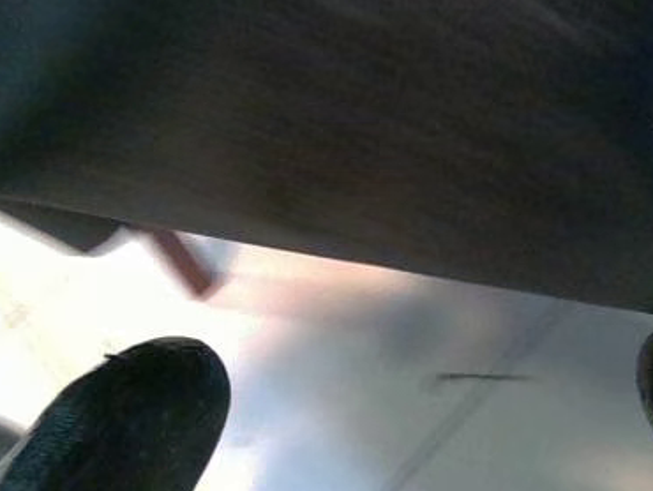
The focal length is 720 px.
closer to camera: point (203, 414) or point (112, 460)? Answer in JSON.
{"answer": "point (112, 460)"}
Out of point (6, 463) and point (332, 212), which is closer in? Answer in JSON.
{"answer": "point (6, 463)"}
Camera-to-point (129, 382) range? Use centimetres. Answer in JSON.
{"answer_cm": 8.2}
